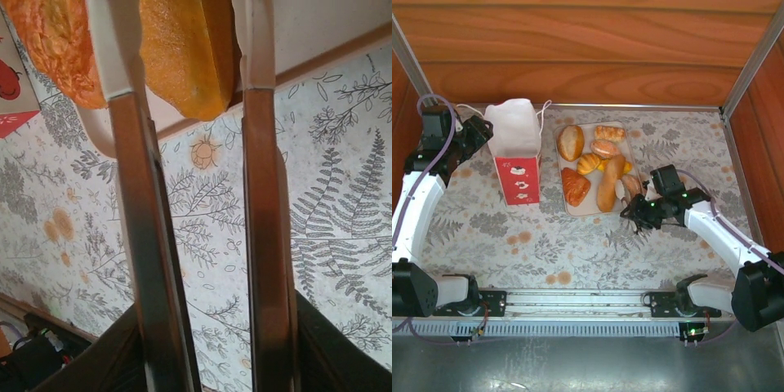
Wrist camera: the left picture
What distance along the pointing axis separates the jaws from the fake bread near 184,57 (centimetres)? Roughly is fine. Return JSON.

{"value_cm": 8}

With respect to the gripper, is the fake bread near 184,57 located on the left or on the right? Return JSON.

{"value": "left"}

